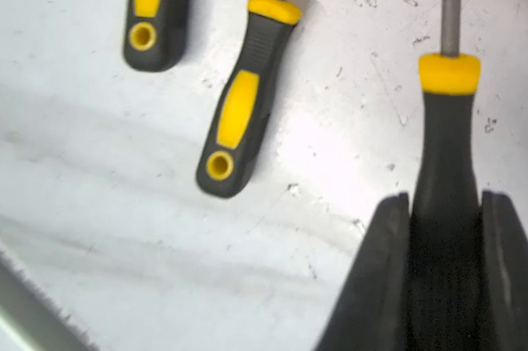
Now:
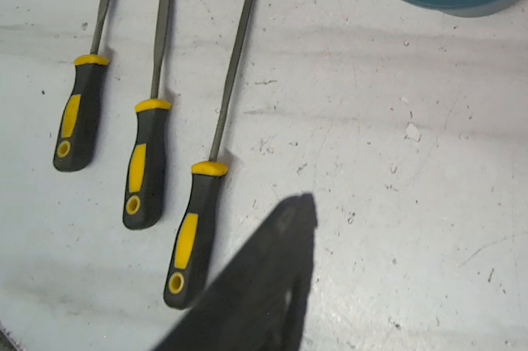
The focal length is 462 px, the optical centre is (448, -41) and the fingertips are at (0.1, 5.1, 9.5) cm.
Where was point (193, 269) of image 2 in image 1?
[246, 149]
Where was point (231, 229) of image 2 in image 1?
[299, 99]
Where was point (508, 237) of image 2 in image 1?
out of view
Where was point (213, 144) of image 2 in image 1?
out of view
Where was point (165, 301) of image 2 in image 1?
[198, 182]
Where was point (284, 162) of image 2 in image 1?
[393, 25]
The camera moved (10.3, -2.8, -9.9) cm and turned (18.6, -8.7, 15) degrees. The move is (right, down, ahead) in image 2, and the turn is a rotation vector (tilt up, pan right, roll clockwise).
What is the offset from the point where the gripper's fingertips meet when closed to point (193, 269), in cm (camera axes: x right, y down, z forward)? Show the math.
Same point in image 1: (246, 149)
Lens distortion: small
With the camera's turn undone = (246, 149) rotated by (-18.6, 8.7, -15) degrees = (374, 392)
Disparity in x = 374 − 193 = 181 px
Pixels from centre = 374 − 448 = -74 px
Depth = (focal length × move right − pixels from centre × move ahead) ÷ disparity = (462 × 10.3 − (-74) × (-9.9)) ÷ 181 = (4758.6 − 732.6) ÷ 181 = 4026 ÷ 181 = 22.2 cm
Right of the camera ≈ -12.2 cm
Down from the camera ≈ 13.9 cm
Offset = (right, down, depth) − fingertips = (-12.2, 13.9, 22.2) − (0.1, 5.1, 9.5) = (-12.3, 8.8, 12.7) cm
Would closing now pinch that exact spot? no
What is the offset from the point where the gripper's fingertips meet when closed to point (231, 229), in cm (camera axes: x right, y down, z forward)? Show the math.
Same point in image 1: (299, 99)
Lens distortion: small
With the camera's turn undone = (299, 99) rotated by (-18.6, 8.7, -15) degrees = (422, 310)
Disparity in x = 422 − 231 = 191 px
Pixels from centre = 422 − 448 = -26 px
Depth = (focal length × move right − pixels from centre × move ahead) ÷ disparity = (462 × 10.3 − (-26) × (-9.9)) ÷ 191 = (4758.6 − 257.4) ÷ 191 = 4501.2 ÷ 191 = 23.6 cm
Right of the camera ≈ -11.1 cm
Down from the camera ≈ 12.9 cm
Offset = (right, down, depth) − fingertips = (-11.1, 12.9, 23.6) − (0.1, 5.1, 9.5) = (-11.2, 7.8, 14.1) cm
Would closing now pinch that exact spot? no
